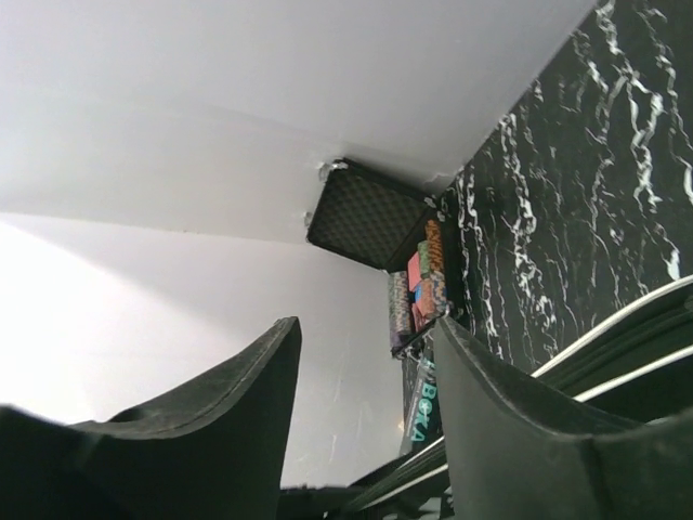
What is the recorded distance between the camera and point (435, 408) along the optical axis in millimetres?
773

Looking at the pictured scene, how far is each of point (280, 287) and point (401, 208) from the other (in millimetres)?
365

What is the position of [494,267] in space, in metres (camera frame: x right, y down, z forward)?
(0.228, 0.011, 0.708)

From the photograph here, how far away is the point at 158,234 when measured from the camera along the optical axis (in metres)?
1.094

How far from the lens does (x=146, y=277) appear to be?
105.0cm

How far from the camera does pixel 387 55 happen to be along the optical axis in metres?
0.642

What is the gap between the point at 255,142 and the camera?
0.829 metres

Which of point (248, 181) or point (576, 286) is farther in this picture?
point (248, 181)

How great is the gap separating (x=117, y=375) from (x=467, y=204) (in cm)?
76.5

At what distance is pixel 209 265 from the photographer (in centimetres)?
109.3

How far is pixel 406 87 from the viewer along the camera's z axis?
0.692 meters

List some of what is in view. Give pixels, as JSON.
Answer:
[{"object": "bag", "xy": [691, 336]}]

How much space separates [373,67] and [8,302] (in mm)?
857

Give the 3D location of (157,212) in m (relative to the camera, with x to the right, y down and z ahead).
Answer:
(-0.410, -0.102, 1.041)

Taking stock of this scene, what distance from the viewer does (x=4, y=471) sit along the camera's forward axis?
35 mm

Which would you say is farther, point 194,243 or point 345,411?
point 194,243

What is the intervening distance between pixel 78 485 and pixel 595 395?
0.234 m

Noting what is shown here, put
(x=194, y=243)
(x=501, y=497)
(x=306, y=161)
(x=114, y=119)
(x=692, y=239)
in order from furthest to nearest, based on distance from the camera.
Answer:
(x=194, y=243) → (x=306, y=161) → (x=114, y=119) → (x=692, y=239) → (x=501, y=497)
